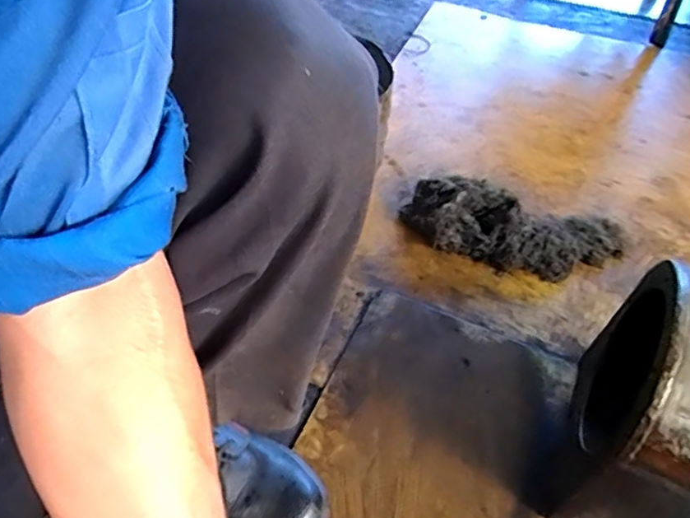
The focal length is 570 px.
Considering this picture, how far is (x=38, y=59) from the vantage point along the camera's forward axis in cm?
19.1

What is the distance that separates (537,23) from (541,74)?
17.2 cm

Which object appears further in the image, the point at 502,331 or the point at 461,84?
the point at 461,84

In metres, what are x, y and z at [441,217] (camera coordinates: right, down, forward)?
(0.139, -0.060, 0.858)

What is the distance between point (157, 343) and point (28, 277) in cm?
6.8

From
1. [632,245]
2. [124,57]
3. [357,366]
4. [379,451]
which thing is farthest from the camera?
[632,245]

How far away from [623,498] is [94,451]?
472mm

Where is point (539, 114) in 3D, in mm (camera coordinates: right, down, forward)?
(358, -268, 1114)

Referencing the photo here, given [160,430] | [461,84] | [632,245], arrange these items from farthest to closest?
[461,84], [632,245], [160,430]

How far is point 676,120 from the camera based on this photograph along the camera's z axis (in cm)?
111.8

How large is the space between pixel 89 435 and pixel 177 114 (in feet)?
0.50

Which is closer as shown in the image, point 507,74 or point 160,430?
point 160,430

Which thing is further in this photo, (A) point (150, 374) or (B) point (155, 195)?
(A) point (150, 374)

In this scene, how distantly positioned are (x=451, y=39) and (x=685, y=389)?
3.406ft

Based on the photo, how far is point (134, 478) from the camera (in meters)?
0.25

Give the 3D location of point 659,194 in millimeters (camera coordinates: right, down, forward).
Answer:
(508, -103, 985)

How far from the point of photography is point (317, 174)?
0.26 metres

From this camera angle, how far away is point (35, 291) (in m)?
0.23

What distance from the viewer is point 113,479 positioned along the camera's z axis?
0.25 metres

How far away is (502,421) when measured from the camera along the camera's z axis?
2.241 ft

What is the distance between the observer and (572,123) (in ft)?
3.58

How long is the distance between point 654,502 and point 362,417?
0.29m

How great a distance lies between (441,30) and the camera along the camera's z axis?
134.7 cm
